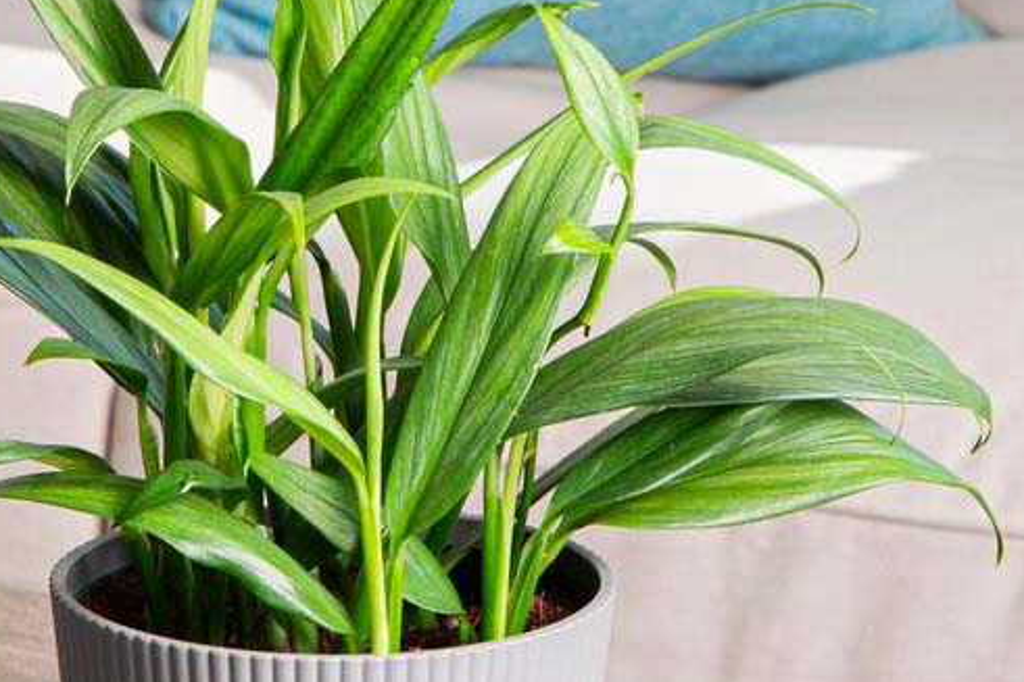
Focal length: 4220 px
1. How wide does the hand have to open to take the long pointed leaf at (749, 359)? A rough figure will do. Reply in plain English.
A grasp on the long pointed leaf at (749, 359) requires a jaw opening of about 0.03m.
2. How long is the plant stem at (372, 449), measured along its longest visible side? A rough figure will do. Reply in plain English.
From one end to the other, the plant stem at (372, 449) is roughly 0.12m.
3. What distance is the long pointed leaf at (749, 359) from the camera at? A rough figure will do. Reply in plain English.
The long pointed leaf at (749, 359) is at a depth of 1.15m.
